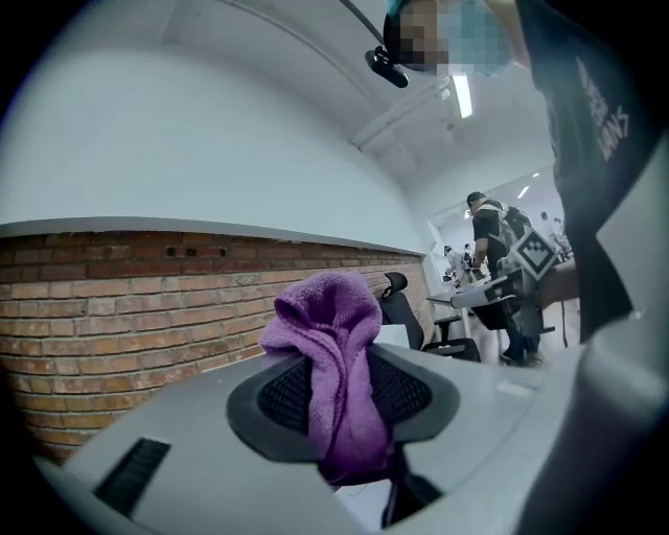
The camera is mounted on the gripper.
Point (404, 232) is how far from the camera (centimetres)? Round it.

194 cm

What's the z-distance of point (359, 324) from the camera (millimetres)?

104 mm

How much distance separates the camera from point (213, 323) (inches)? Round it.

18 in

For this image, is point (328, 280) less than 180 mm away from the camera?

Yes

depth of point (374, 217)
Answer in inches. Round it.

53 in

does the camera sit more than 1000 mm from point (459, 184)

Yes

